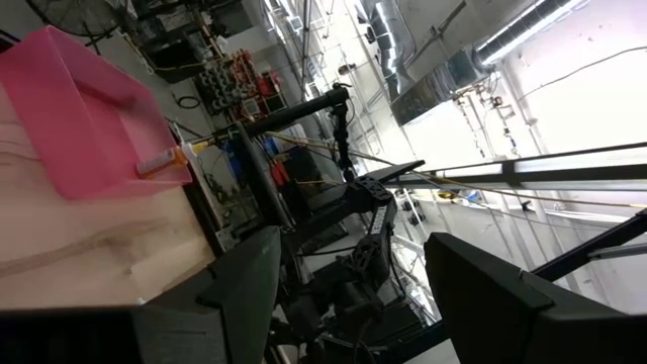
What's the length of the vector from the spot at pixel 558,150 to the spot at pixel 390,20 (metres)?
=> Somewhere around 2.19 m.
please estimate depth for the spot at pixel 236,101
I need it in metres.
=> Around 4.07 m.
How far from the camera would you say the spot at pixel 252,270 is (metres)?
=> Looks like 0.07 m.
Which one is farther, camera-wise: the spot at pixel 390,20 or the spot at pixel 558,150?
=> It's the spot at pixel 390,20.
